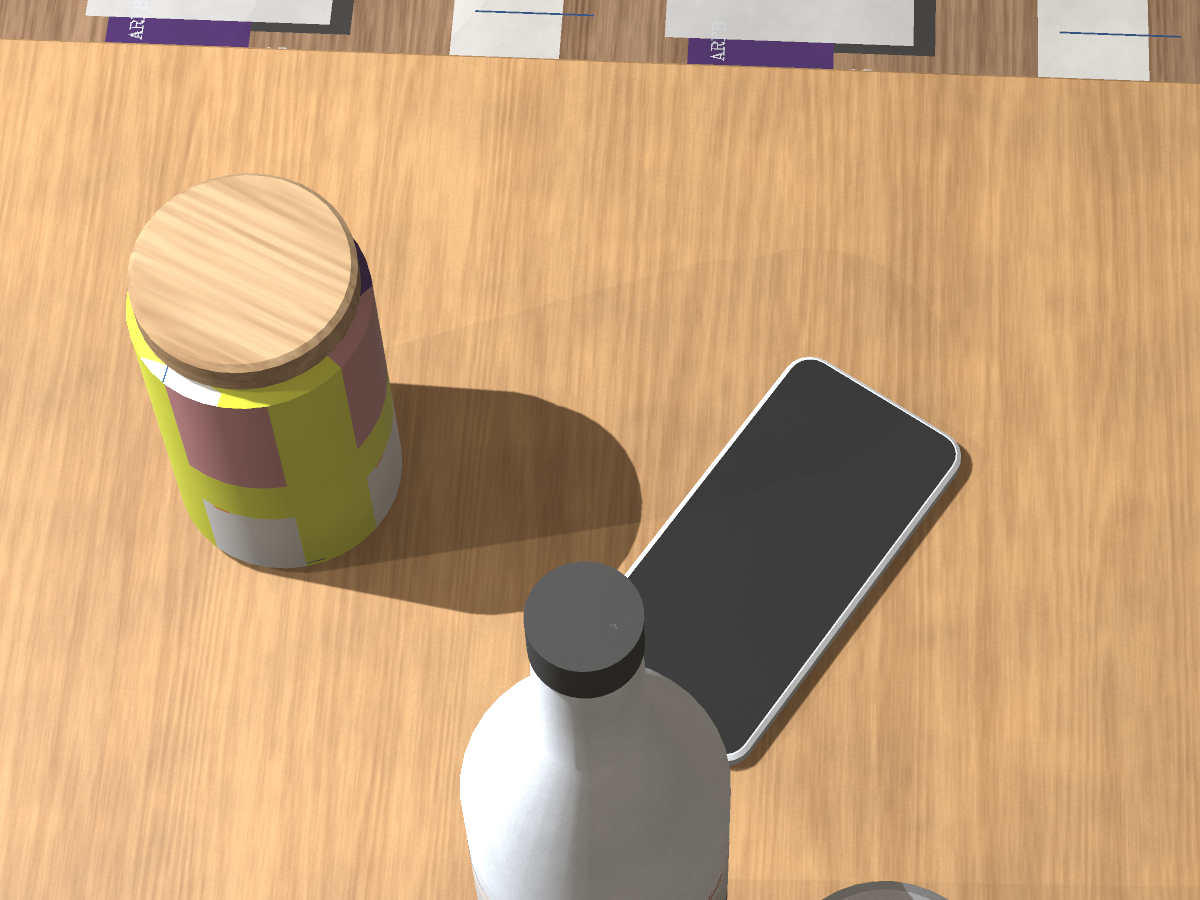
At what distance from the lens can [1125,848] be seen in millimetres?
1068

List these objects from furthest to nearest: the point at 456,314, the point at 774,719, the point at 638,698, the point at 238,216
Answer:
1. the point at 456,314
2. the point at 774,719
3. the point at 238,216
4. the point at 638,698

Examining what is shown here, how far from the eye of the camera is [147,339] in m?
1.007

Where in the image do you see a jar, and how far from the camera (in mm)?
(266,368), 995 mm

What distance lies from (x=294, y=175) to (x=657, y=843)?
1.384ft

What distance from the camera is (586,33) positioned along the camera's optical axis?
197.4 centimetres

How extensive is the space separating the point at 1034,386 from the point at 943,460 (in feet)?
0.163

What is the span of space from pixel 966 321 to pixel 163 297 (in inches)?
12.43

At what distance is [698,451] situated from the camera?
1140 mm

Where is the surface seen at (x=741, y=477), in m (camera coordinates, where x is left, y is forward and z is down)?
(-0.050, 1.126, 0.010)

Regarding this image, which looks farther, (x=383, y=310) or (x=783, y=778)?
(x=383, y=310)

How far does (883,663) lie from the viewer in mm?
1101

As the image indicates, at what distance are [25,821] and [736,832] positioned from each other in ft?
0.798

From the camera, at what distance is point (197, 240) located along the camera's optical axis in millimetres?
1014

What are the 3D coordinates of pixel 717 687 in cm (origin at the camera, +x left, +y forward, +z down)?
(-4.1, 108.9, 8.2)

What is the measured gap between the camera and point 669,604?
110.4 centimetres

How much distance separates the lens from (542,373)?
3.794ft
